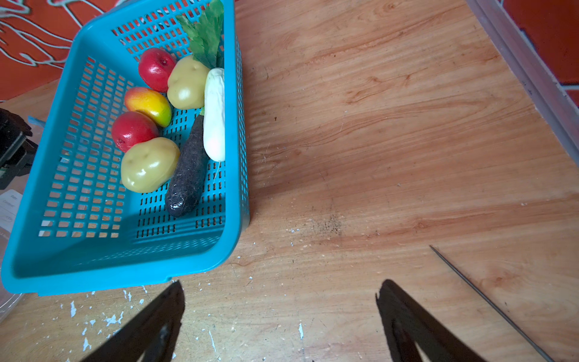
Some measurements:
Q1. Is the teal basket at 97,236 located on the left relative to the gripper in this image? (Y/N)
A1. Y

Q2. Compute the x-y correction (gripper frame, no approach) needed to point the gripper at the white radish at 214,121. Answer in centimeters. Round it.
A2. 9 left, 3 up

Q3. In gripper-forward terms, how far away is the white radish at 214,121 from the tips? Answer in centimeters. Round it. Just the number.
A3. 20

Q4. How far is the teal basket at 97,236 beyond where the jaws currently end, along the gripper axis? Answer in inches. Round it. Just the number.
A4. 6

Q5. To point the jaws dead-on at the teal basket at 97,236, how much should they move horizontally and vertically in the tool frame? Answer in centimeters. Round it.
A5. 24 left, 10 down

